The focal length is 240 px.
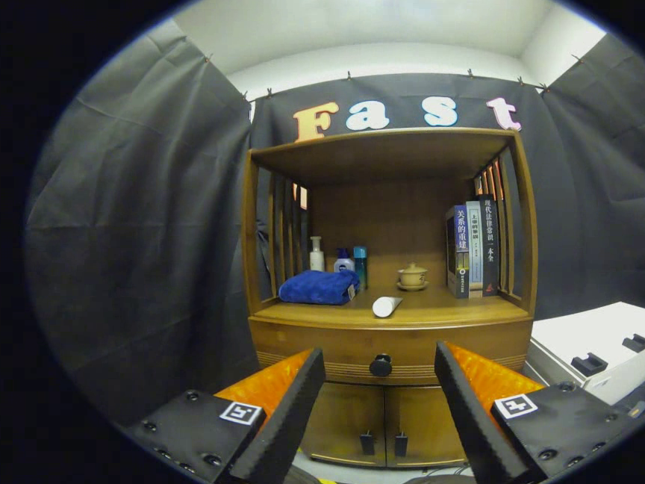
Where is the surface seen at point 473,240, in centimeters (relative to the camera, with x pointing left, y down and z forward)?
(-36.2, -0.8, 51.2)

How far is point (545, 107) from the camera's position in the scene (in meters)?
0.906

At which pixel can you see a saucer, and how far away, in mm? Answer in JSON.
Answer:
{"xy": [412, 289], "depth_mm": 675}

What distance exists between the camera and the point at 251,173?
58.0cm

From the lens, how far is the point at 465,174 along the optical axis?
662mm

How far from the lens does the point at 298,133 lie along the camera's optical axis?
1530mm

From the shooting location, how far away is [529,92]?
964 mm

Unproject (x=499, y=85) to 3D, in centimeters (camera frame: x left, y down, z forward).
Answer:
(-118.1, -138.7, 107.2)

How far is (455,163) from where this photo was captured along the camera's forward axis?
58.2 cm

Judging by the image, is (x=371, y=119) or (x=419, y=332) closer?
(x=419, y=332)

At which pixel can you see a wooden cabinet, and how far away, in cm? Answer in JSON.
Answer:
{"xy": [390, 324], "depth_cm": 41.6}

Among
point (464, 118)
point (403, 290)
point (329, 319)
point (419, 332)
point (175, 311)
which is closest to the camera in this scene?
point (419, 332)

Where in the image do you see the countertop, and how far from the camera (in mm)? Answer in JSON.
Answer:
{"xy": [431, 313], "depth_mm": 445}

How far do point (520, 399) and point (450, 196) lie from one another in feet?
2.679

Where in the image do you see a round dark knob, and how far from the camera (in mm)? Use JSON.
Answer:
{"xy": [381, 365], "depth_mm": 384}

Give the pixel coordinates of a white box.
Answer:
[606,346]

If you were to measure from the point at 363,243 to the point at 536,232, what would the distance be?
56.8 cm

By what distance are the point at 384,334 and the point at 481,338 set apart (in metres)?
0.185

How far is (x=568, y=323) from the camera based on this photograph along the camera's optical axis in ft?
1.325

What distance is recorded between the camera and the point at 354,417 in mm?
422

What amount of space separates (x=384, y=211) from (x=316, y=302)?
0.432 meters

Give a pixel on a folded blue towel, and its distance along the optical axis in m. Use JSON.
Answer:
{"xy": [319, 287], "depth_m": 0.601}

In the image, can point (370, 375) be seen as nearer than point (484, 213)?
Yes
